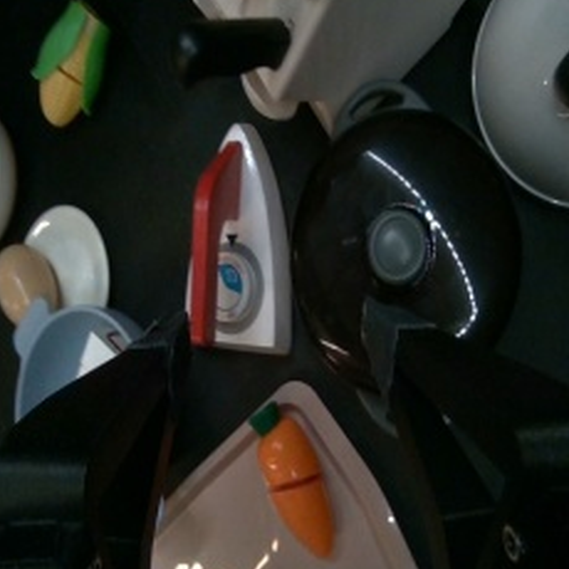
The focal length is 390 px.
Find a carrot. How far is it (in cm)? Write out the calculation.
Pixel: (288, 463)
Edges: (270, 489), (319, 472)
Size in the image = sqrt((319 - 270)^2 + (489 - 472)^2) = 52 px
Actual size ≈ 3.2 cm
Depth = focal length * actual size / size in the image = 390 * 3.2 / 52 = 24.0 cm
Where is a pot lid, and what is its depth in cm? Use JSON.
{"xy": [406, 211], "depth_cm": 17.2}
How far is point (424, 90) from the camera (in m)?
0.245
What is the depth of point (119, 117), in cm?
32.3
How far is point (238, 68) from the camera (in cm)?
14.8
